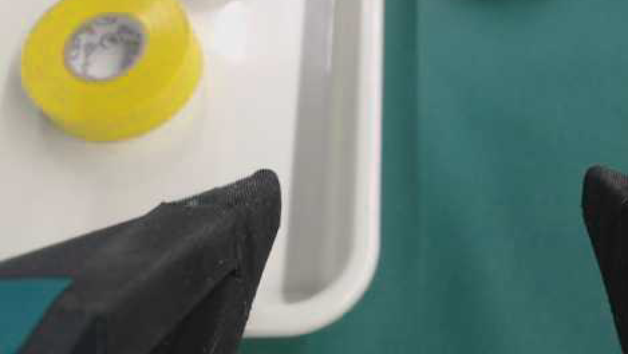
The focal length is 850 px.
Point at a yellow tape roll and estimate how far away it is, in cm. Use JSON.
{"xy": [111, 65], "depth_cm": 37.7}
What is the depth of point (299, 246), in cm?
34.6
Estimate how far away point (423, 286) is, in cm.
33.7
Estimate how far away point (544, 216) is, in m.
0.349
